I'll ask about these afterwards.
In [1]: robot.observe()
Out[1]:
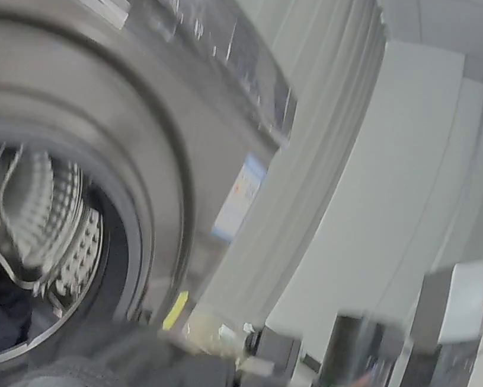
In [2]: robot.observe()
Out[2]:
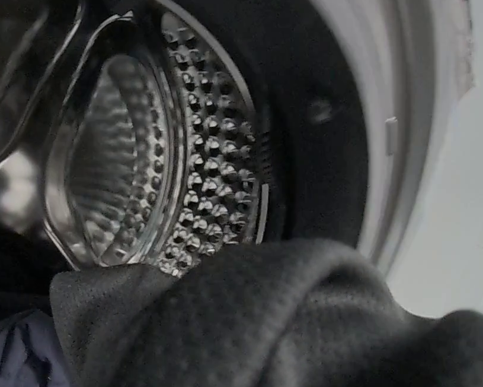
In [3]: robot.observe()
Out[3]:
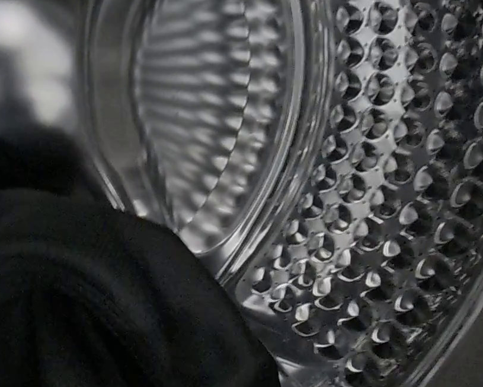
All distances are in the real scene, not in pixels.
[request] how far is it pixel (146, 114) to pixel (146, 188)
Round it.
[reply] 5 centimeters
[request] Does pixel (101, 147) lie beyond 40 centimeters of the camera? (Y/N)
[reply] N.
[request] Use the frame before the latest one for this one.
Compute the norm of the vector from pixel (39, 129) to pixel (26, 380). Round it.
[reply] Around 24 centimeters.
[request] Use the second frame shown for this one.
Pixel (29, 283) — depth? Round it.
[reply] It's about 29 centimeters away.
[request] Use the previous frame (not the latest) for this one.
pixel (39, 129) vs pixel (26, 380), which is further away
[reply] Pixel (39, 129) is more distant.
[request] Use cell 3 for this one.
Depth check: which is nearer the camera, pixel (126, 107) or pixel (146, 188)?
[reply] Going with pixel (126, 107).
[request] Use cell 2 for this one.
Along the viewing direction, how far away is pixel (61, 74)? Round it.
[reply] Estimated at 28 centimeters.
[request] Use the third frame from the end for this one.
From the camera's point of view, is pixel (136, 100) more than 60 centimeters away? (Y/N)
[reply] N.
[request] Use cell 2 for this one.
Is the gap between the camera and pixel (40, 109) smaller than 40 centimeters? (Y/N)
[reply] Y.
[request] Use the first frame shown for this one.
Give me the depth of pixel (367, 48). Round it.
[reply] Roughly 239 centimeters.
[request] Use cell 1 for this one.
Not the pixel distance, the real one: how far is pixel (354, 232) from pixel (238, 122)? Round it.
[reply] Approximately 235 centimeters.
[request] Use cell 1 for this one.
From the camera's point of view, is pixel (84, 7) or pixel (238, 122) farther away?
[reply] Pixel (238, 122) is deeper.
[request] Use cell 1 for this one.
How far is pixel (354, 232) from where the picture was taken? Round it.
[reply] The camera is 251 centimeters from pixel (354, 232).
